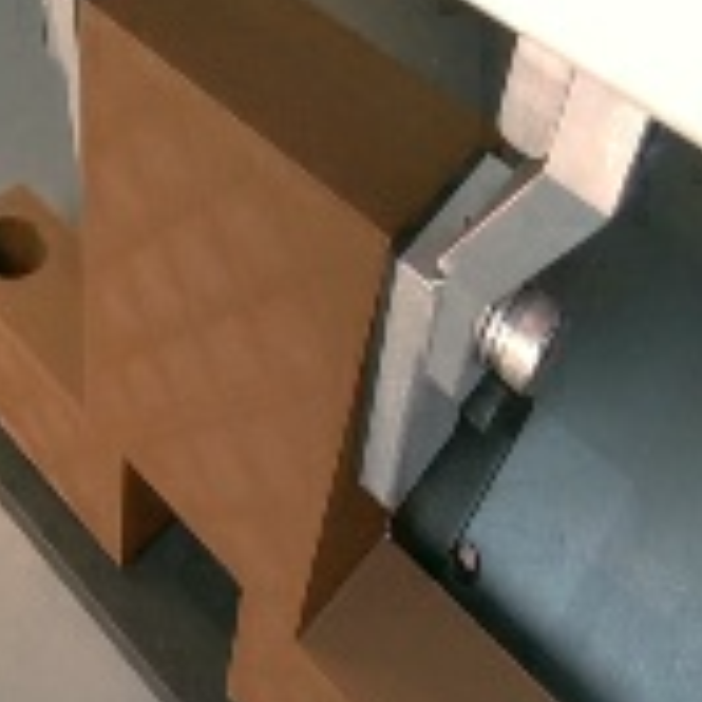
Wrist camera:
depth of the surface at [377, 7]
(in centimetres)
Depth: 21.3 centimetres.
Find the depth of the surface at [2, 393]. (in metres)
Maybe 0.191 metres.
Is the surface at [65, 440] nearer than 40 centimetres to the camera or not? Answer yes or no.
yes
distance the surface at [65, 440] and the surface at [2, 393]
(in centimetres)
Roughly 2.4 centimetres.
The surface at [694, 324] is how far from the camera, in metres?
0.188 metres from the camera.
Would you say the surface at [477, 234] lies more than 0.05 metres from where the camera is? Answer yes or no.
yes
